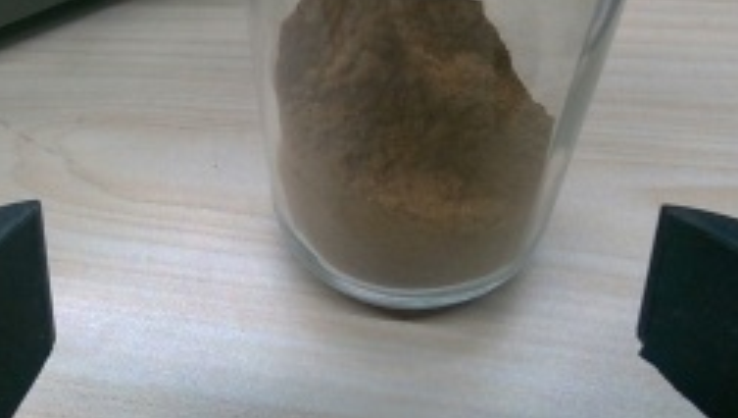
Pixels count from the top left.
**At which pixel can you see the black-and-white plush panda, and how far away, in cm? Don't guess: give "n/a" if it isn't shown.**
n/a

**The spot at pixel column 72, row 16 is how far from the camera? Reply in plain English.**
Looks like 24.9 cm.

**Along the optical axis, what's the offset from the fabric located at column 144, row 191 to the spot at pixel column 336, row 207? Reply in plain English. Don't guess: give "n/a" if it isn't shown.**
n/a

